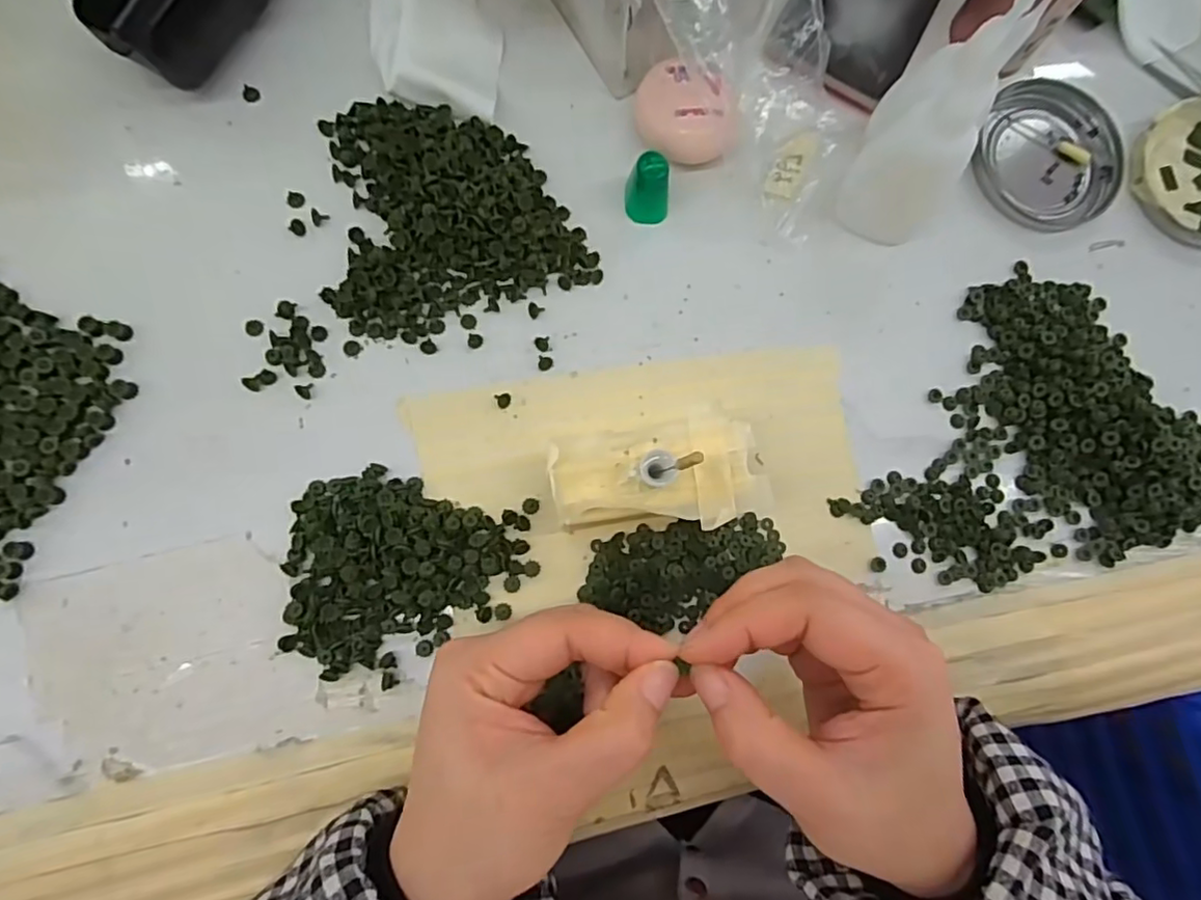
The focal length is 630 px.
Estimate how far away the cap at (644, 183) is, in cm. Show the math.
Edge pixels: (648, 150), (645, 225)
True span ≈ 3.5 cm
Span in pixels = √((648 − 645)² + (225 − 150)²) = 75 px
Depth = focal length × true span ÷ span in pixels = 630 × 3.5 ÷ 75 = 29.4 cm
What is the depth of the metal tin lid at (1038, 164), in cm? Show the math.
Edge pixels: (1045, 78), (1045, 233)
True span ≈ 8.1 cm
Span in pixels = 233 − 78 = 155 px
Depth = focal length × true span ÷ span in pixels = 630 × 8.1 ÷ 155 = 32.9 cm
